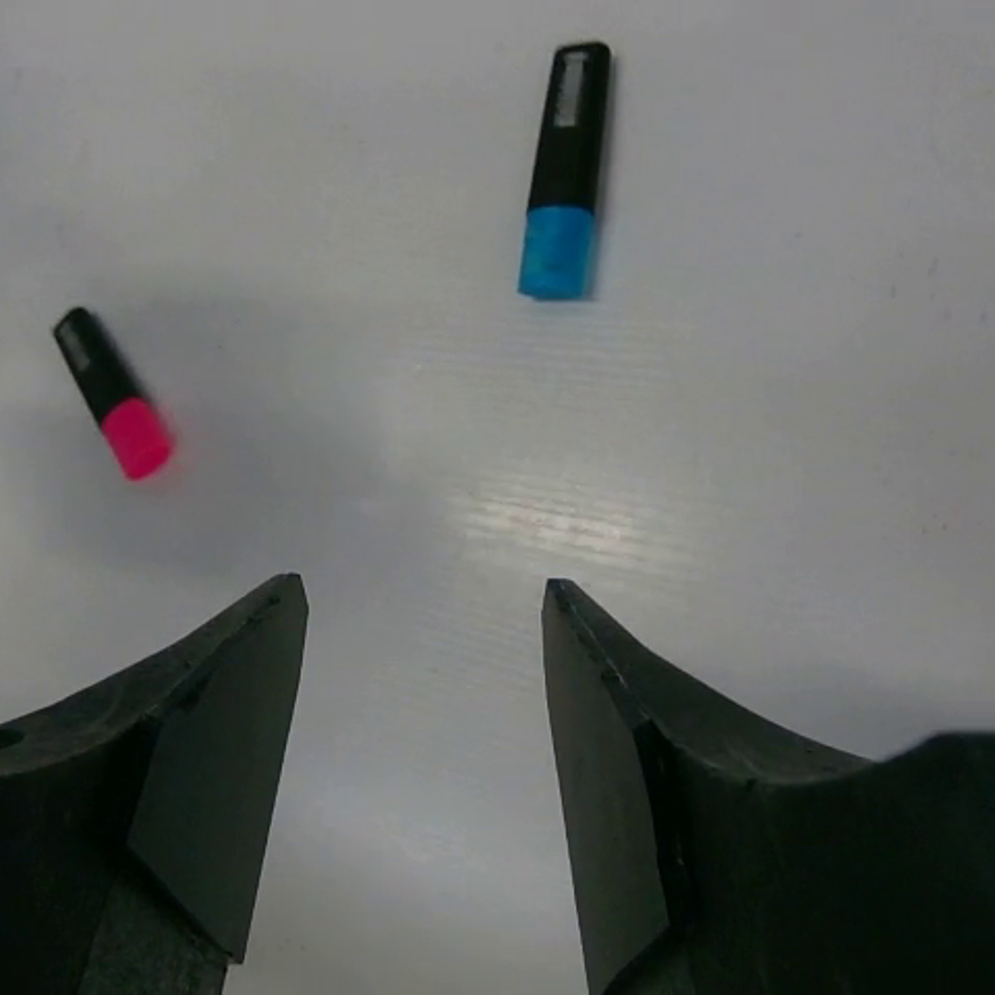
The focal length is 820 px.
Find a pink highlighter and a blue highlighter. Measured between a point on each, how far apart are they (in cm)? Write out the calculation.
Pink highlighter: pixel (135, 434), depth ≈ 38.5 cm
Blue highlighter: pixel (569, 160), depth ≈ 31.7 cm
Difference in the image plane ≈ 22.1 cm
Depth difference = 38.5 - 31.7 = 6.8 cm
Distance = √(difference in the image plane² + depth difference²) = √(22.1² + 6.8²) = 23.1 cm
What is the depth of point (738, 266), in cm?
30.0
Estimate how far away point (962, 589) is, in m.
0.258
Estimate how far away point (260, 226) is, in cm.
39.2
